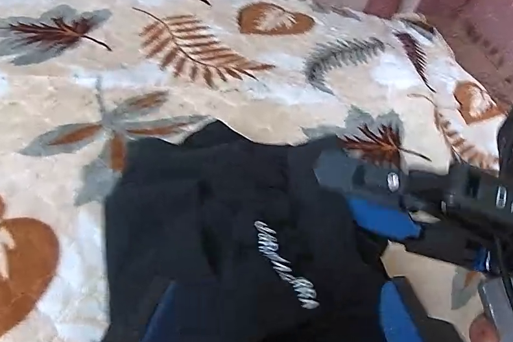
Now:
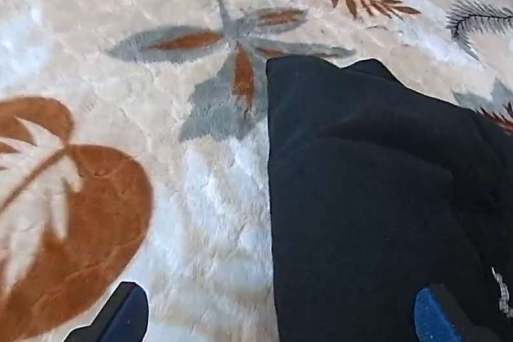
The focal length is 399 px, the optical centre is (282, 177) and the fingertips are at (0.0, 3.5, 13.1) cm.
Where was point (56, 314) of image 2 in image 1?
[5, 324]
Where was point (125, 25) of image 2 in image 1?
[31, 130]
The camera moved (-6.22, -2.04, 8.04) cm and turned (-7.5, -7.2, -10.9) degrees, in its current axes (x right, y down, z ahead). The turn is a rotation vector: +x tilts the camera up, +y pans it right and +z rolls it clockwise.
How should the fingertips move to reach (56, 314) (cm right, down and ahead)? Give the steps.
Match in image 1: (5, 324)
Lens distortion: too large to triangulate
Estimated depth ≈ 12.5 cm
Right of the camera ≈ -8.4 cm
Down from the camera ≈ 5.1 cm
Offset = (right, down, depth) - fingertips = (-8.4, 5.1, 12.5) - (0.0, 3.5, 13.1) = (-8.4, 1.6, -0.6) cm
Between the fingers? no
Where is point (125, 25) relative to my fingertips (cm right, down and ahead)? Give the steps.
Match in image 1: (31, 130)
Lens distortion: too large to triangulate
Estimated depth ≈ 21.5 cm
Right of the camera ≈ -9.5 cm
Down from the camera ≈ -9.2 cm
Offset = (right, down, depth) - fingertips = (-9.5, -9.2, 21.5) - (0.0, 3.5, 13.1) = (-9.5, -12.7, 8.4) cm
Between the fingers? no
